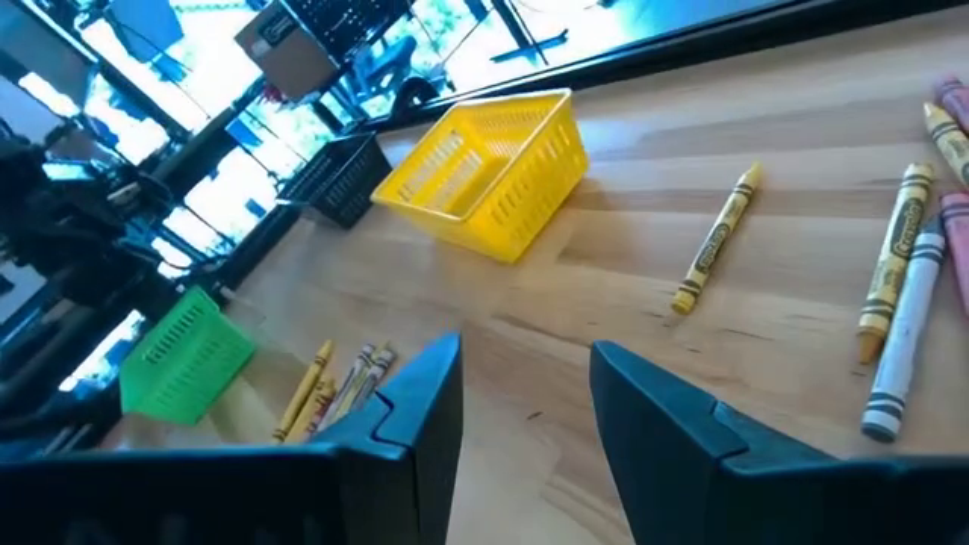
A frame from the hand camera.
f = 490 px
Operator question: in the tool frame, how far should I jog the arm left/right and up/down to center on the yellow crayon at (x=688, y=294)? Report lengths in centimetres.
right by 7.7 / down by 3.1
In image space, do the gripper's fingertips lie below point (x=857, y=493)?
No.
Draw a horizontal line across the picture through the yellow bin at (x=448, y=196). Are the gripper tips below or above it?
Below.
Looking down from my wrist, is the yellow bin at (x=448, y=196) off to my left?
Yes.
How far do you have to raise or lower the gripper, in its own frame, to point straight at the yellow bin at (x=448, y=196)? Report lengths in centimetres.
down by 3.1
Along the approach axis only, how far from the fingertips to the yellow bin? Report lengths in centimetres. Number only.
32.2
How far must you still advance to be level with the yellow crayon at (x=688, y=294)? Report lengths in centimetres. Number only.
10.8
